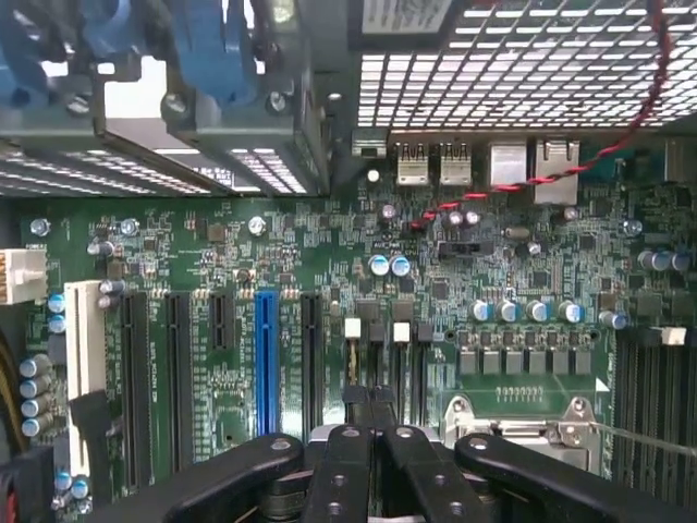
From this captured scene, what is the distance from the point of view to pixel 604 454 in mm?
199

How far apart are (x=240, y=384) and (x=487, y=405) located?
11.6 centimetres

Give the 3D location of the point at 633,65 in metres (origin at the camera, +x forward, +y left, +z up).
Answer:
(0.103, -0.069, 0.049)

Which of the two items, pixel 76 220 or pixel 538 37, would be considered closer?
pixel 538 37

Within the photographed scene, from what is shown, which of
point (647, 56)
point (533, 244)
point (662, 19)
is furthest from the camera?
point (533, 244)

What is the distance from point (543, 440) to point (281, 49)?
7.69 inches

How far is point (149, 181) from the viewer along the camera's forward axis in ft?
0.493

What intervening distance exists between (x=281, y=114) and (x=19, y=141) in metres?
0.058

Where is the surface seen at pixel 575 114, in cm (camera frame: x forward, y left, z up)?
(14.1, -7.6, 5.1)

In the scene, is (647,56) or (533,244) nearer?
(647,56)

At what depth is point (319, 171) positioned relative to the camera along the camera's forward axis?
14.2 centimetres

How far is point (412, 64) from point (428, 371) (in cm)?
13.8

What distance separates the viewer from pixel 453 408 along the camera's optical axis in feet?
0.650

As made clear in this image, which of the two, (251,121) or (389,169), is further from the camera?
(389,169)

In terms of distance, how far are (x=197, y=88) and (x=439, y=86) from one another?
6.7cm

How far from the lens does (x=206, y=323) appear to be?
19.9cm

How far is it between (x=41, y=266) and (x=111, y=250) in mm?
32

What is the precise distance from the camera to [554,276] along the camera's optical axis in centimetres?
19.6

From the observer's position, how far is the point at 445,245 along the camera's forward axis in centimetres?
18.6

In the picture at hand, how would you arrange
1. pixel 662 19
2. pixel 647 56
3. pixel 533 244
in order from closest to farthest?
pixel 662 19, pixel 647 56, pixel 533 244

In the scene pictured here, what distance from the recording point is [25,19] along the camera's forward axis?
0.076 meters

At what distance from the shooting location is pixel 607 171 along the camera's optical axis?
0.189 metres

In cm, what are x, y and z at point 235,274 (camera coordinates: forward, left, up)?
(19.7, 5.1, -0.3)
